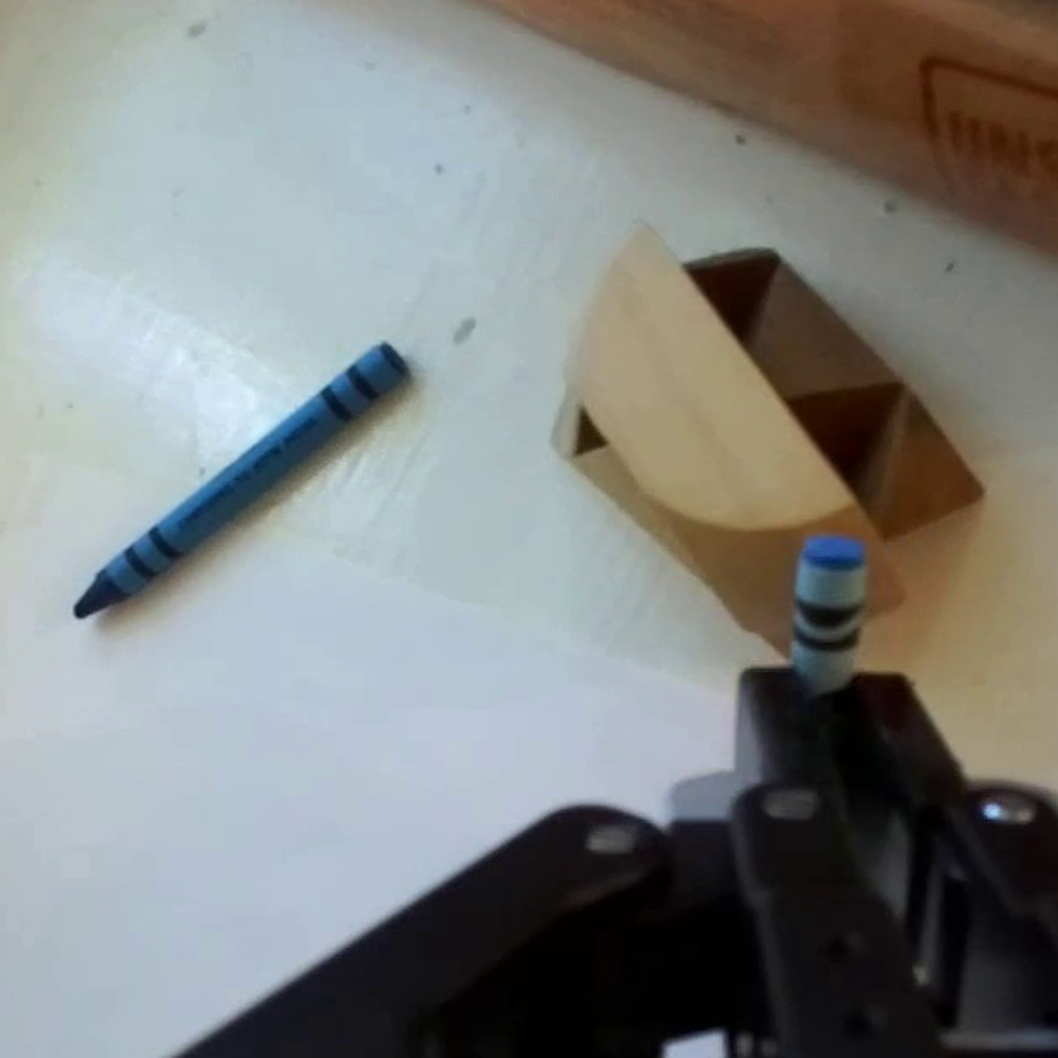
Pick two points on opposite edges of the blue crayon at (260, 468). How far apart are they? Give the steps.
True span ≈ 8.6 cm
Edges: (78, 616), (401, 355)
Span in pixels = √((401 - 78)² + (616 - 355)²) = 415 px
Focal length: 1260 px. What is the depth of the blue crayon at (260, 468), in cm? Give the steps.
Depth = focal length · true span / span in pixels = 1260 · 8.6 / 415 = 26.1 cm
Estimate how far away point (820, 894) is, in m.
0.105
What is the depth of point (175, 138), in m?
0.280
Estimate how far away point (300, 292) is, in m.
0.260
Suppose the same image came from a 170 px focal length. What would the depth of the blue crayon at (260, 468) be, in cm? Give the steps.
Depth = focal length · true span / span in pixels = 170 · 8.6 / 415 = 3.5 cm
